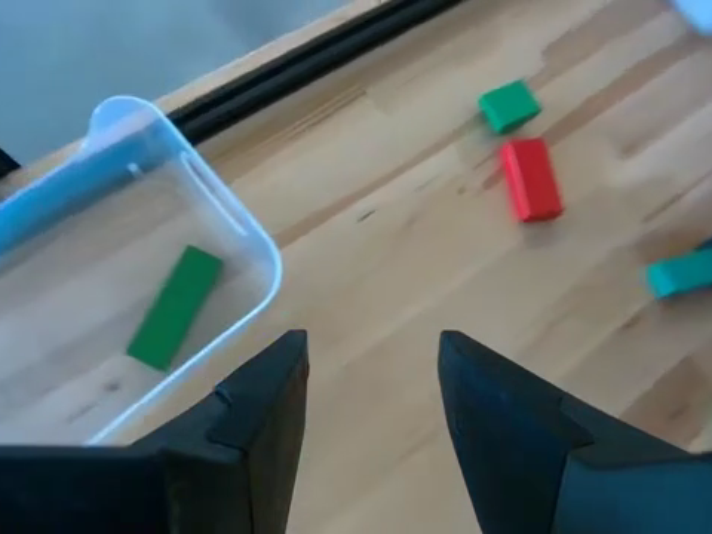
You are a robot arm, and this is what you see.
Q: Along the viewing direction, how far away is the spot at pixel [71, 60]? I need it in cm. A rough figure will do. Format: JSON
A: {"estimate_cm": 118}
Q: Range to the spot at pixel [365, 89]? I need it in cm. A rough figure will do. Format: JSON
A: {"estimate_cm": 37}
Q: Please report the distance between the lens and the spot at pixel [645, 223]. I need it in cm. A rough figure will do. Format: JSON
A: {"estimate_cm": 38}
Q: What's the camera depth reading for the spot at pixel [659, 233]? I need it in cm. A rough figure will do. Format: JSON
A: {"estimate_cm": 38}
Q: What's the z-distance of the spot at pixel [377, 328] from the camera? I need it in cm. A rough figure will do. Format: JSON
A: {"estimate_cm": 32}
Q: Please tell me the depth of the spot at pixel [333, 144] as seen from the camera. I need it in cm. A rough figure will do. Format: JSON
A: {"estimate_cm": 35}
